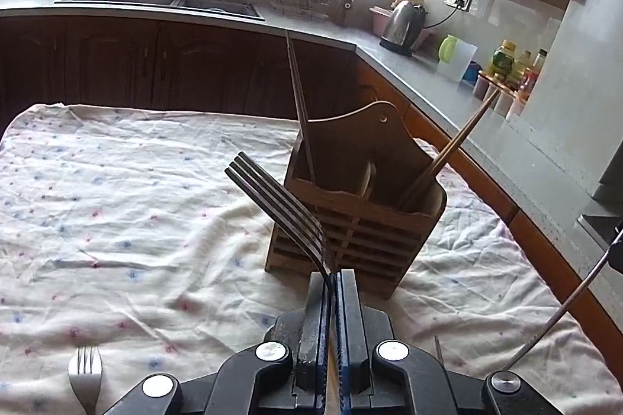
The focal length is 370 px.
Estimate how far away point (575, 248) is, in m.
0.502
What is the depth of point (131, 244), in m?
0.334
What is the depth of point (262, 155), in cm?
54.4
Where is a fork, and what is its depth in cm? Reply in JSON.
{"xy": [84, 364], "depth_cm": 21.3}
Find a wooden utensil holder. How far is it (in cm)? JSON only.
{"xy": [370, 236], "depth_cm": 34.1}
